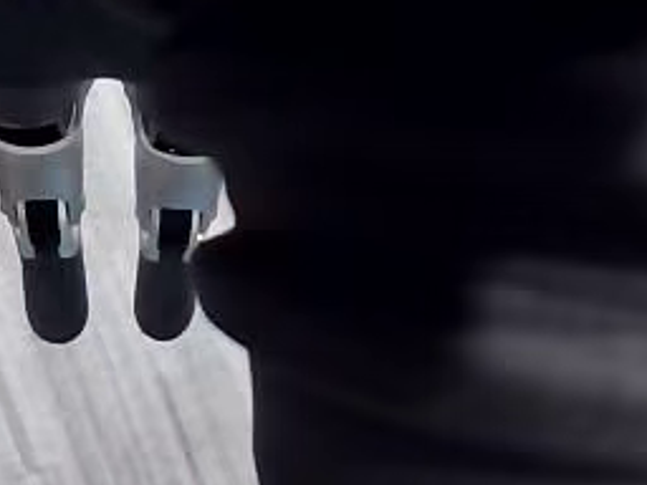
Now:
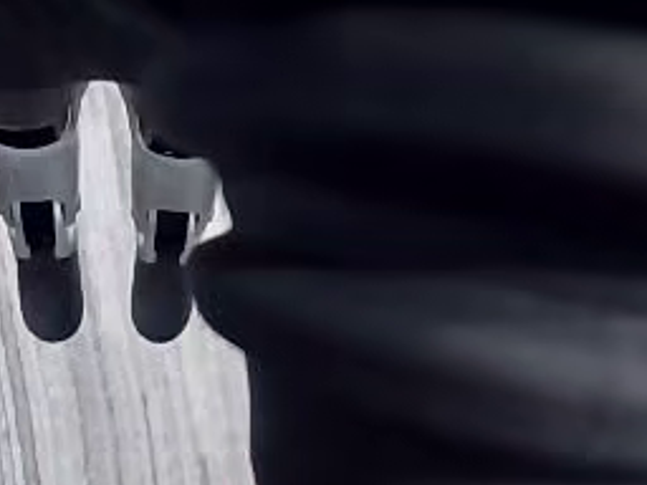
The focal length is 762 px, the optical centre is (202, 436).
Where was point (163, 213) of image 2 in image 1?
on the gripper
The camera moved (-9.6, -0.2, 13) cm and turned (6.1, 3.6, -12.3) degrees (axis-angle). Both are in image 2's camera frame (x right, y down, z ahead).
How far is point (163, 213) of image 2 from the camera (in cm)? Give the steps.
Match in image 1: it moves with the camera, so can't triangulate
Depth ≈ 15.1 cm
